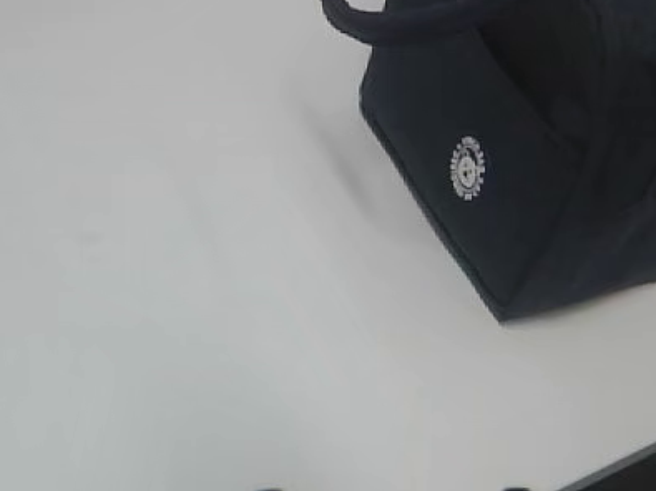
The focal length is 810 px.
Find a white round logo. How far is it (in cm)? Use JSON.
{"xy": [465, 170], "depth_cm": 46.5}
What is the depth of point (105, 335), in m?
0.473
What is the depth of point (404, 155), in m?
0.528
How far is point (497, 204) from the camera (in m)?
0.450
